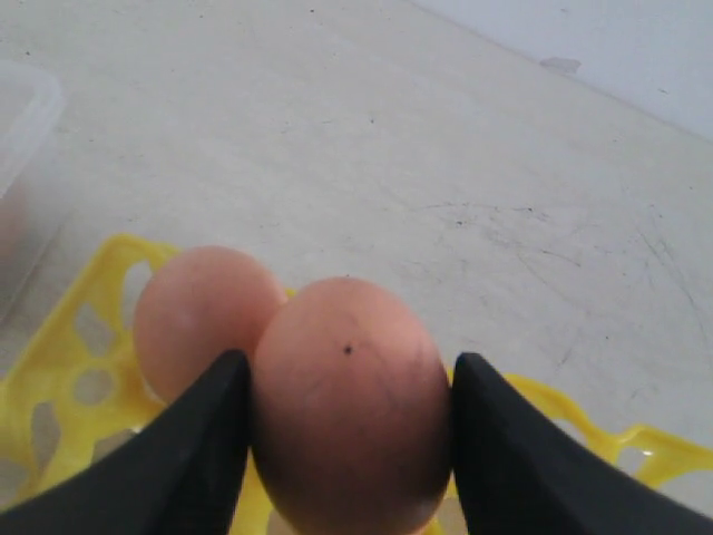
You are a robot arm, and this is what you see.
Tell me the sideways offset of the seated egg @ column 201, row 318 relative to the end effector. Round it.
left by 4 centimeters
